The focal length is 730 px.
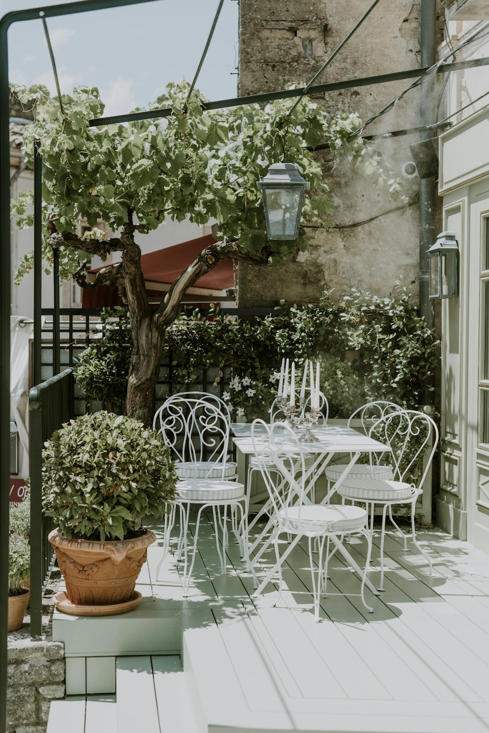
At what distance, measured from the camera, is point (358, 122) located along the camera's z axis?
586cm

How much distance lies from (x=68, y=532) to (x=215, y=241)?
4.90m

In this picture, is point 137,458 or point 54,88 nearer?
point 137,458

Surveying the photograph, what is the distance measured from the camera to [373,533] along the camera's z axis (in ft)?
18.4

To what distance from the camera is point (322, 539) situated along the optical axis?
400 cm

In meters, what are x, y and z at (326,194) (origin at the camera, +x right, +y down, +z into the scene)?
(0.74, -1.54, 6.53)

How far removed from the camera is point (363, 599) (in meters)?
3.92

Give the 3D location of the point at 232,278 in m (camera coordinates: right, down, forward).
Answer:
(-0.15, -1.05, 8.70)

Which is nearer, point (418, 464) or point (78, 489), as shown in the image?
point (78, 489)

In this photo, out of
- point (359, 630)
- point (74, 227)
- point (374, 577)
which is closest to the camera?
point (359, 630)

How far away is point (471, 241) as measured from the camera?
5.33 metres

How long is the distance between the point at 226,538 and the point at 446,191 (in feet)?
10.3

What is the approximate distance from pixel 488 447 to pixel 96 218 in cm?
315

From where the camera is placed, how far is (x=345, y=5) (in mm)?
6523

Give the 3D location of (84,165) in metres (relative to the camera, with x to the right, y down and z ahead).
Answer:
(-1.06, -1.33, 4.83)

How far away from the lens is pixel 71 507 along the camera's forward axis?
3.69m

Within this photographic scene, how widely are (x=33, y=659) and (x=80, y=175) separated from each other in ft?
9.73

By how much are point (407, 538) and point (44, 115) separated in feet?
12.8

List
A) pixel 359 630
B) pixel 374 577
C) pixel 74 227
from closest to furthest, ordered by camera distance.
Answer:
pixel 359 630, pixel 374 577, pixel 74 227

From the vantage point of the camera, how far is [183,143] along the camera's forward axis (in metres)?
4.75

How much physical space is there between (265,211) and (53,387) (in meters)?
1.78

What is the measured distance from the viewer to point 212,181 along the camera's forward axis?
5.24 meters
